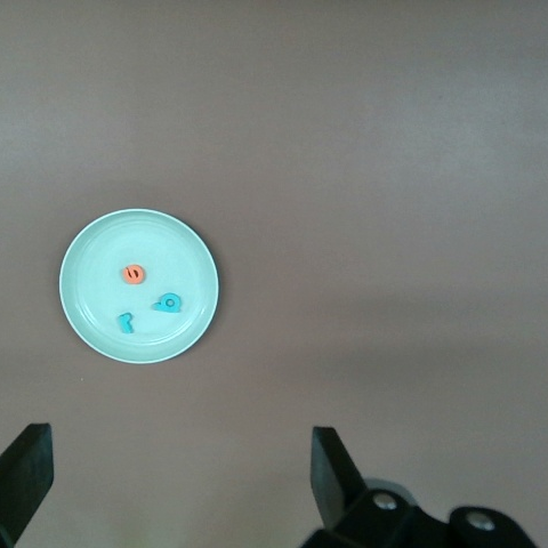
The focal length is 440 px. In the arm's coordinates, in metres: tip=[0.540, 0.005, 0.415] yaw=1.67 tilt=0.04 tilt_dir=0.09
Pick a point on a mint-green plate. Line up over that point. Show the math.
Mint-green plate: pixel (150, 239)
Spot straight below the gripper: (203, 275)
Gap right in the picture ≈ -0.068 m
Gap up in the picture ≈ 0.046 m
Picture right, in the arm's axes = (cos(yaw), sin(yaw)) = (cos(1.67), sin(1.67)) = (-0.099, 0.995)
Picture up, in the arm's axes = (-sin(yaw), cos(yaw)) = (-0.995, -0.099)
Move = gap right × picture right + gap up × picture up = -0.068 × (-0.099, 0.995) + 0.046 × (-0.995, -0.099) = (-0.039, -0.072) m
Goal = tip + move = (0.540, 0.005) + (-0.039, -0.072) = (0.501, -0.067) m
Length of the move = √((-0.039)² + (-0.072)²) = 0.082 m
Already lined up (within 0.02 m)? 0.082 ≥ 0.02, so no
